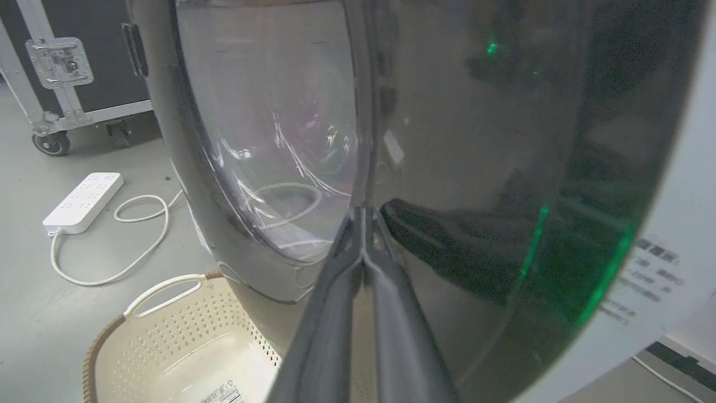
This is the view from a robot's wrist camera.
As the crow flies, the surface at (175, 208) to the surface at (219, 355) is 0.47 meters.
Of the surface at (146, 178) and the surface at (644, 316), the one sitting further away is the surface at (146, 178).
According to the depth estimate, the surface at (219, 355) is 0.49 meters from the camera.
